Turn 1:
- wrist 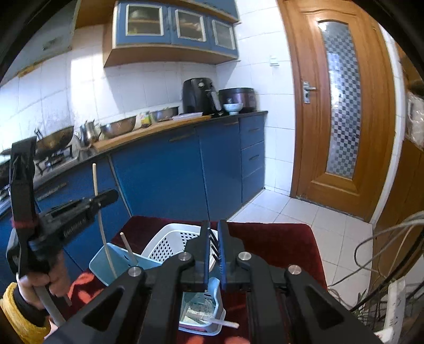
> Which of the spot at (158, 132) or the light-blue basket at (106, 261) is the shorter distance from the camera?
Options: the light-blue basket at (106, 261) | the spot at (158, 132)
the light-blue basket at (106, 261)
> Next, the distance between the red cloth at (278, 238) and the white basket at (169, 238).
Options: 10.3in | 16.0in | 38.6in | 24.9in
10.3in
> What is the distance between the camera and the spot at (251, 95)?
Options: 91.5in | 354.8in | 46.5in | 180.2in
46.5in
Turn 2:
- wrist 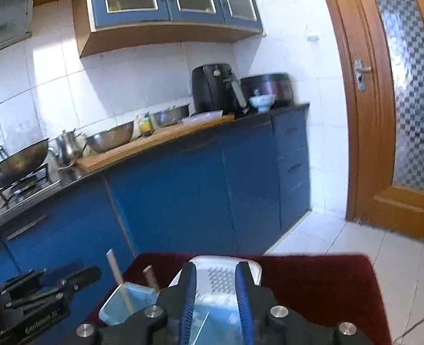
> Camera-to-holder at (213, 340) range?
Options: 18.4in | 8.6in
8.6in
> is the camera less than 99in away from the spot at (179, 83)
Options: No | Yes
Yes
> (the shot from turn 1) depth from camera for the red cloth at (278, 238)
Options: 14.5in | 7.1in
14.5in
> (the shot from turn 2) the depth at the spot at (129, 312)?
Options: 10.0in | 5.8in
10.0in
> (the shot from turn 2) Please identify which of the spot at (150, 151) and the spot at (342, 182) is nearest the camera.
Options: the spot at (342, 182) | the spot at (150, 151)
the spot at (150, 151)
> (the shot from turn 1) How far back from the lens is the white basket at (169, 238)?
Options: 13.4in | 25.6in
13.4in
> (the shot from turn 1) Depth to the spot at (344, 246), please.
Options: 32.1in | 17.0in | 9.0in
32.1in
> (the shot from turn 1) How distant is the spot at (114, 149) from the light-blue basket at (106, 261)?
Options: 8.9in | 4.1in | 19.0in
19.0in
